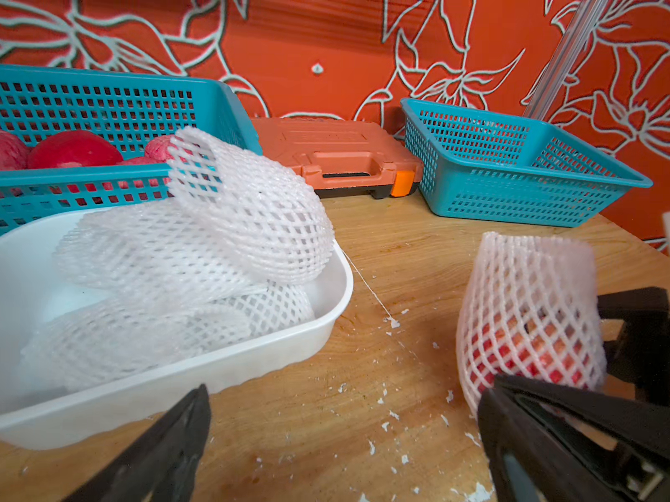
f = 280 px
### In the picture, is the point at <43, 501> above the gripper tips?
No.

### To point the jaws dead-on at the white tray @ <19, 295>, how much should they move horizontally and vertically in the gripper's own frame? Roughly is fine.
Left 24cm; down 4cm.

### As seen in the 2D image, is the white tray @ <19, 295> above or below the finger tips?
Above.

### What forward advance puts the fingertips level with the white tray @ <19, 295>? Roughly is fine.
Approx. 10cm.

